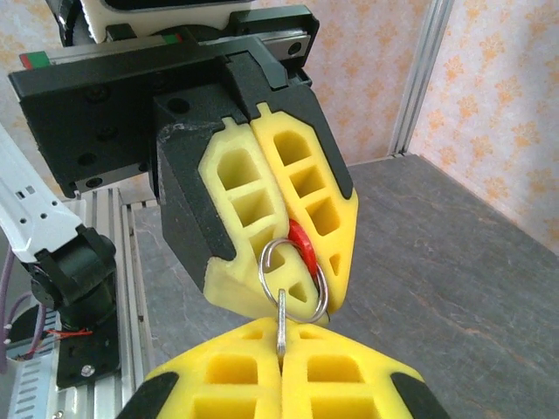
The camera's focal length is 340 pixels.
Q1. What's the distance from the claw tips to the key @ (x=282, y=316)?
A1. 1.5 centimeters

